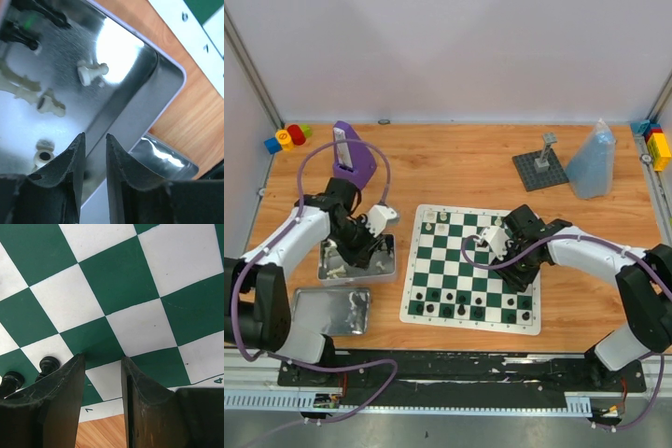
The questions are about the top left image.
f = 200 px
> How far away from the fingertips is the open metal tin located at (x=157, y=61)?
A. 9 cm
B. 5 cm
C. 16 cm
D. 30 cm
A
